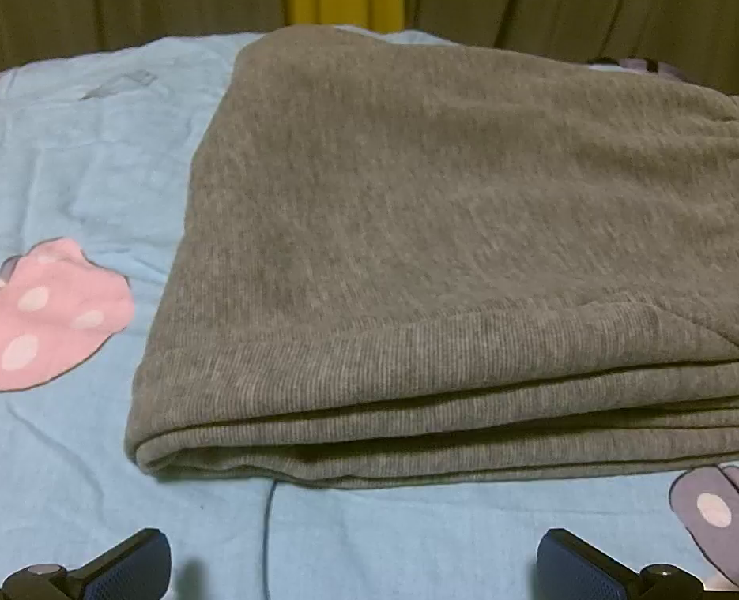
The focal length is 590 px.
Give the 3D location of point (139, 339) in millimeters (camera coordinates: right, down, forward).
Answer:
(-89, 13, 217)

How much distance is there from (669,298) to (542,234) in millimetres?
73

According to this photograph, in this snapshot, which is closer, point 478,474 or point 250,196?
point 478,474

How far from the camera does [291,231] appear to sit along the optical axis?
0.226m

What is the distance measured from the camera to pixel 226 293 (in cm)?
19.6

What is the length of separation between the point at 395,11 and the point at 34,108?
78.5cm

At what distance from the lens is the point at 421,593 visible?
0.493 feet

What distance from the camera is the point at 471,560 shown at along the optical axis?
0.520 ft

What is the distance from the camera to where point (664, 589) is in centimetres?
8.0

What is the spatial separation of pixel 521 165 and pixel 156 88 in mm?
279

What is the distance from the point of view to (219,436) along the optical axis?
0.156 meters

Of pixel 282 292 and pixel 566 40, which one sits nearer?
pixel 282 292

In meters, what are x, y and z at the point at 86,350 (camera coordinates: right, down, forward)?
(-0.110, 0.017, 0.211)

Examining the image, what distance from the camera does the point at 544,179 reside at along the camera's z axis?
10.08 inches

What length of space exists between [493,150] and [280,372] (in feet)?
0.522

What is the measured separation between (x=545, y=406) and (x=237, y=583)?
102 mm

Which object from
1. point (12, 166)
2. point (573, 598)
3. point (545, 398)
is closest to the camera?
point (573, 598)

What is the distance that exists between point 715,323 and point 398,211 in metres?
0.130

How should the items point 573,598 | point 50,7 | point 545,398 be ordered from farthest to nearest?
point 50,7
point 545,398
point 573,598

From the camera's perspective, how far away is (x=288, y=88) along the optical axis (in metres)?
0.254

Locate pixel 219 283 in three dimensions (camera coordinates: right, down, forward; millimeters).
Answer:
(-51, -6, 197)

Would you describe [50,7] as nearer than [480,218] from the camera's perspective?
No

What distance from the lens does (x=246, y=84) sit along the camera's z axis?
254 mm
